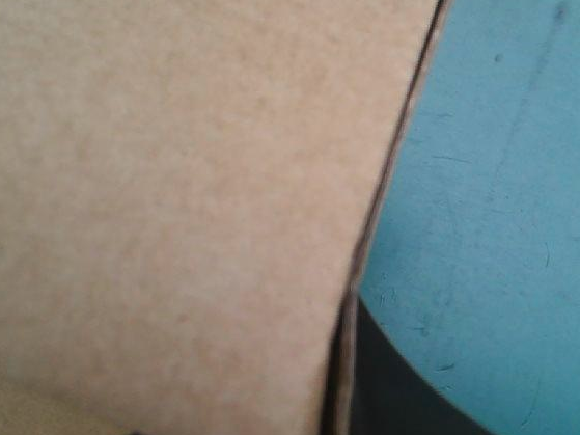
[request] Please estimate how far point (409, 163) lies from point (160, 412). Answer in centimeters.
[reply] Straight line: 19.5cm.
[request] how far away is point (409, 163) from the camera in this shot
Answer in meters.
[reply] About 0.247m.
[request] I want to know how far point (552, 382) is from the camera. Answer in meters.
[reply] Estimated at 0.253m.
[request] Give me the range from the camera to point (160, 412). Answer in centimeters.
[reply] It's 7.7cm away.
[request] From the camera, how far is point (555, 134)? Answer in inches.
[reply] It's about 9.5in away.
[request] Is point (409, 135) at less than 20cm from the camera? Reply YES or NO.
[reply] NO.
